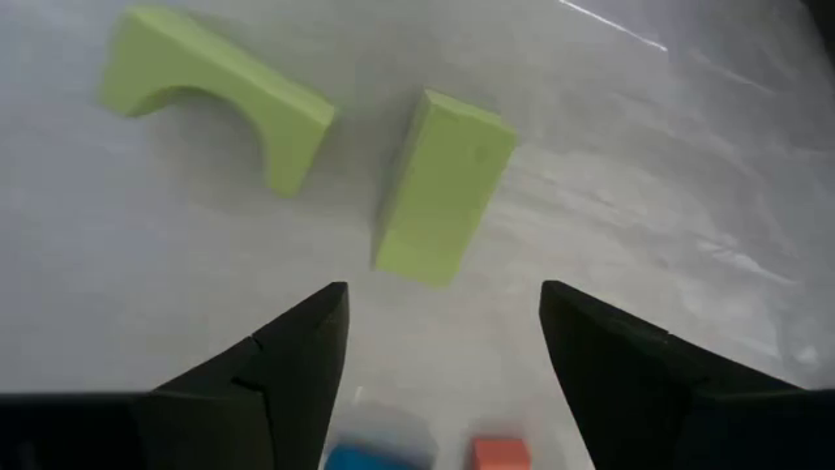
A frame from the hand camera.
Along the gripper's pointing direction, would the green arch seen at x=217, y=89 lie beyond a 5.8 centimeters advance? Yes or no?
=> no
For a straight-on approach to the yellow-green brick seen at x=441, y=186, what lateral and vertical repositioning does the gripper need first (centimetres)? A rough figure will do. Digits only. Use signs: + is right and down.
=> (0, -2)
How far forward until the jaws are level with the yellow-green brick seen at x=441, y=186 (centimetres)? A rough figure will do. Digits only.
=> 4
left or right of the jaws: the green arch seen at x=217, y=89
=> left
how about the green arch seen at x=217, y=89, up or down from the gripper axis in the gripper cam?
=> up
